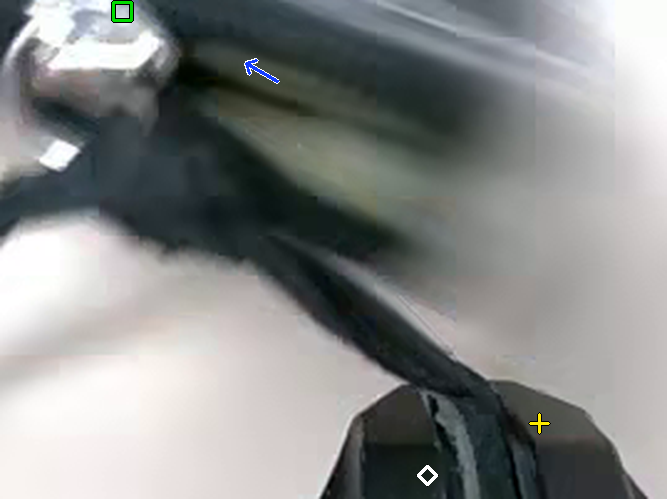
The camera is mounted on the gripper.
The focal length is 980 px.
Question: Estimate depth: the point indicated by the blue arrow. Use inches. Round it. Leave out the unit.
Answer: 4

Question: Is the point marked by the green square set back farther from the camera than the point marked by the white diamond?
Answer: yes

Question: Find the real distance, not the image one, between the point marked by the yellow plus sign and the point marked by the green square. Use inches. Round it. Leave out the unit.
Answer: 2

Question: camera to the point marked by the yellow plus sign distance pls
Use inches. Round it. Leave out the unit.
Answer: 3

